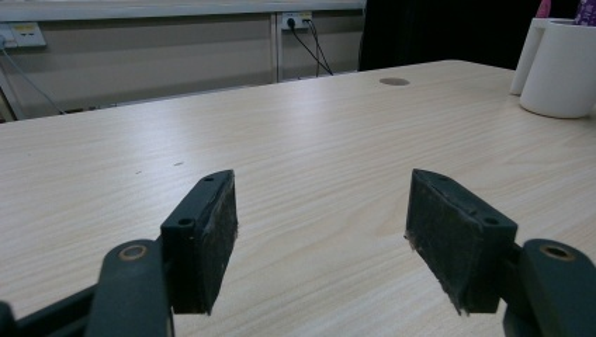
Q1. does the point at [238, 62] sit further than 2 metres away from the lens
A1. Nope.

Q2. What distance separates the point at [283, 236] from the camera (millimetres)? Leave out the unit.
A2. 188

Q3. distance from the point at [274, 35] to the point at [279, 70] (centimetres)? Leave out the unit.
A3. 18.0

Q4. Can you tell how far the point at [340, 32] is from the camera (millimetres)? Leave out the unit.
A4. 1715

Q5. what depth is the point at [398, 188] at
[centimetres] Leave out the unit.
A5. 23.2

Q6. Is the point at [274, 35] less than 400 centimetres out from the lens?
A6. Yep.

